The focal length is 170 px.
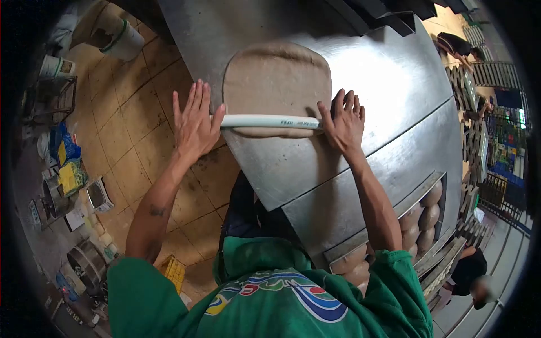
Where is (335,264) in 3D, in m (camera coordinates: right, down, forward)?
(0.191, 0.274, 0.459)

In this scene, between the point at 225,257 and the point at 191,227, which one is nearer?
the point at 225,257

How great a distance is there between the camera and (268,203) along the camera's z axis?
1.352 feet

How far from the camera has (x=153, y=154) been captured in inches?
43.39

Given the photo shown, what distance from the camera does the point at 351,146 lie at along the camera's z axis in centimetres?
33.5

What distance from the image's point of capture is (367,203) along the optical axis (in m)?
0.313

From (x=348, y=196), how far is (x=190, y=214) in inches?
47.95

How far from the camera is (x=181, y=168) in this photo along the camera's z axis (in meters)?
0.287

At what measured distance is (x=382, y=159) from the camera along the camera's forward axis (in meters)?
0.429

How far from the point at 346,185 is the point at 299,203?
137 mm

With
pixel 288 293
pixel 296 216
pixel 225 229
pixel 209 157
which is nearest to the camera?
pixel 288 293

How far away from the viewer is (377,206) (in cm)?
29.4

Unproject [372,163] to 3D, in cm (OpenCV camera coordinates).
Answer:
(27.5, -3.4, 42.6)

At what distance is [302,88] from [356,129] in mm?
150

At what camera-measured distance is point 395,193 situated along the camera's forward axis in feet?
1.505

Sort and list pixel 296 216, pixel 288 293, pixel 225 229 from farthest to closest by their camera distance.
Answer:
pixel 225 229, pixel 296 216, pixel 288 293

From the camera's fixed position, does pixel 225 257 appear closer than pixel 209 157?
Yes

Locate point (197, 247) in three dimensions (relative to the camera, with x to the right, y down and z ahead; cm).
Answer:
(-66.4, 62.5, 131.9)

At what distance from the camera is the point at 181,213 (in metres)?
1.235

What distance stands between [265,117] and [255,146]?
0.070m

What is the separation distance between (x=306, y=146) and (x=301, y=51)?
0.225 m

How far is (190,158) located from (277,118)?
0.626ft
